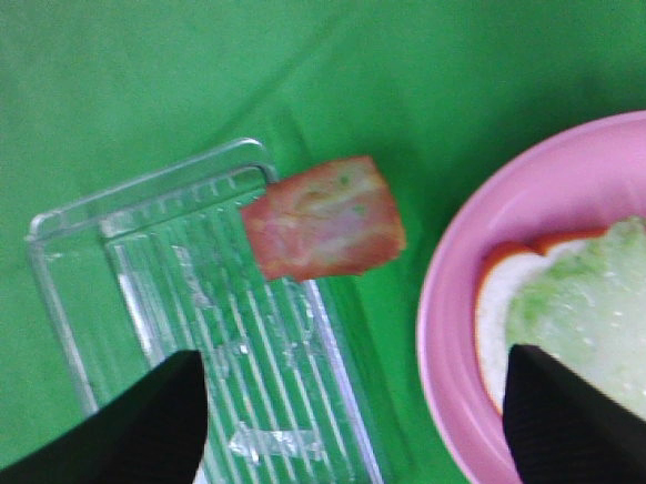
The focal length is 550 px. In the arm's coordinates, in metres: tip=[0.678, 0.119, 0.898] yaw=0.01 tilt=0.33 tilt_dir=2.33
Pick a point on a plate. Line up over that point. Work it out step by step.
Plate: pixel (611, 169)
Going straight down, the gripper lands at: (421, 265)
Gap right in the image ≈ 0.086 m
Gap up in the image ≈ 0.051 m
Image right, in the arm's axes = (cos(yaw), sin(yaw)) = (cos(0.01), sin(0.01)) = (1.000, 0.010)
Image up, in the arm's axes = (-sin(yaw), cos(yaw)) = (-0.010, 1.000)
Move = gap right · image right + gap up · image up = 0.086 · (1.000, 0.010) + 0.051 · (-0.010, 1.000) = (0.085, 0.052) m
New position = tip + move = (0.678, 0.119) + (0.085, 0.052) = (0.763, 0.171) m
Length of the move = √(0.085² + 0.052²) = 0.100 m
Lined up before moving (within 0.02 m)? 0.100 ≥ 0.02, so no
